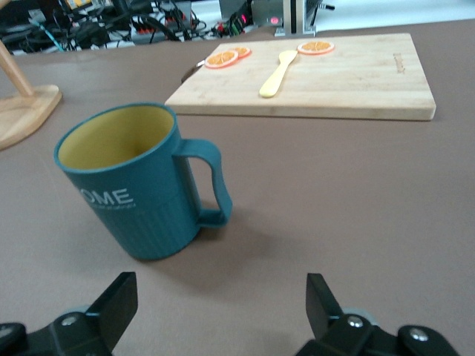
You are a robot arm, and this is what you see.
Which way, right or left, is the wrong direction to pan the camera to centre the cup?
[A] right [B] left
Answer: [A] right
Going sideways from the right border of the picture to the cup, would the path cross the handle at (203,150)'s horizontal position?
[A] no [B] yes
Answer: [B] yes
